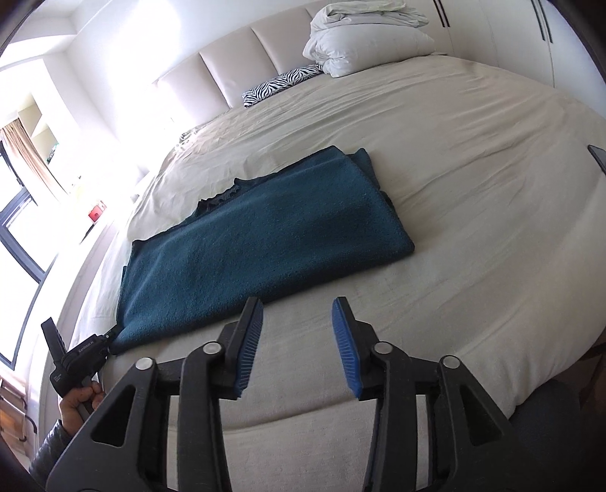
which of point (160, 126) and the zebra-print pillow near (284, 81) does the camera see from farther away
point (160, 126)
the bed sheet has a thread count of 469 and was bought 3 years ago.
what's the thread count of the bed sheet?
469 thread count
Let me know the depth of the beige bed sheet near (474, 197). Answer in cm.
23
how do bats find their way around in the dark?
most bats make high-pitched calls and listen for the echoes.
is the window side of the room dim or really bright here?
it's really bright, with the light from the window washing out that side.
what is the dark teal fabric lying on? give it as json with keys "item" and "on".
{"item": "dark teal fabric", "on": "bed"}
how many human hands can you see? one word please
one
